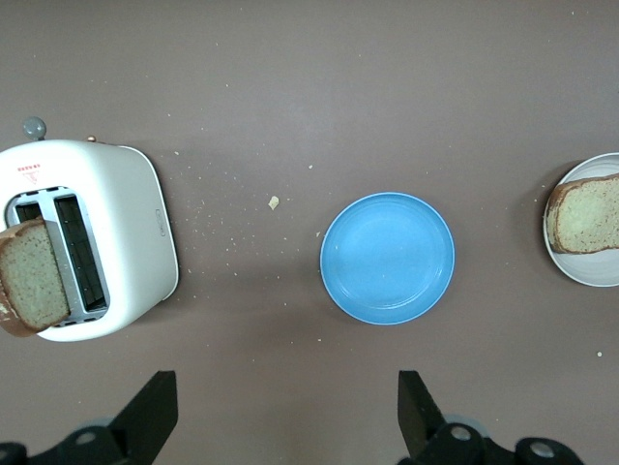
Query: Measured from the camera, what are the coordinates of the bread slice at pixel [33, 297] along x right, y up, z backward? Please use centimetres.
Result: (-27.5, -6.0, -36.6)
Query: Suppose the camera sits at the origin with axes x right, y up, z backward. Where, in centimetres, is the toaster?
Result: (-23.0, 4.8, -39.3)
